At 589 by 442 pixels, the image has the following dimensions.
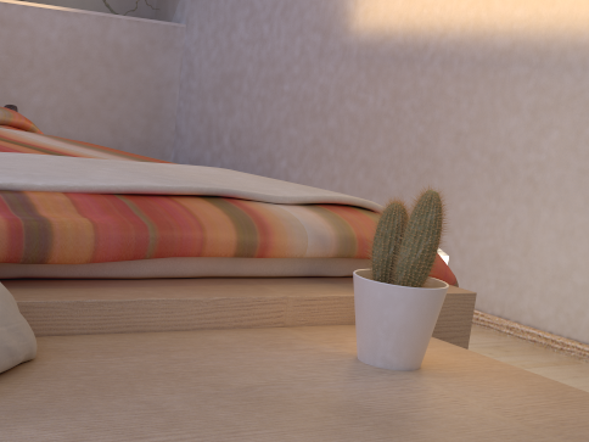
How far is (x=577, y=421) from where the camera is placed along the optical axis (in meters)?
1.49

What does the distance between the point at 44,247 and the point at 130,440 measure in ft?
1.77

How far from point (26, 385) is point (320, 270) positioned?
32.9 inches

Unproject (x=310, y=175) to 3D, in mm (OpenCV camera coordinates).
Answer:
(63, -180, 4375)

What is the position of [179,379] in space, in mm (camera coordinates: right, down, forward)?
(-153, 211, 1425)

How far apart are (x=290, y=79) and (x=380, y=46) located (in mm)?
532

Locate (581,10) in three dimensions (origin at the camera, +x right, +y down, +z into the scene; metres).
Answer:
(0.86, -0.63, 3.40)

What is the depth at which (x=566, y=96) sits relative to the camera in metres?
3.43

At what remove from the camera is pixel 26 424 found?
3.81 feet

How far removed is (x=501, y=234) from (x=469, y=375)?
2.00 metres

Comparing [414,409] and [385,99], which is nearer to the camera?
[414,409]

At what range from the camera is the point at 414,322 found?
1.62m

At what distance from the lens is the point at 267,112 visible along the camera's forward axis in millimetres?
4613

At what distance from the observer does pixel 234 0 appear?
190 inches

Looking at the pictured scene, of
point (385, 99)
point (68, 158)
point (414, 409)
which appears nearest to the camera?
point (414, 409)

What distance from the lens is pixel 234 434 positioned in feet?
4.04

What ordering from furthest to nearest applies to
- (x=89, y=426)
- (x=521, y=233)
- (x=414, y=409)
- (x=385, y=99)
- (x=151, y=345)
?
(x=385, y=99) → (x=521, y=233) → (x=151, y=345) → (x=414, y=409) → (x=89, y=426)

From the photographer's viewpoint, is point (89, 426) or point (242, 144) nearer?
point (89, 426)

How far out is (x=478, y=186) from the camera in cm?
369

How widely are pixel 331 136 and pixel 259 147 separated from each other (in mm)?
468

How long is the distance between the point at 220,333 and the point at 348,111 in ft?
8.44

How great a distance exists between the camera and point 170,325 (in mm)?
1690

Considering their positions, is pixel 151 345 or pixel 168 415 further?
pixel 151 345
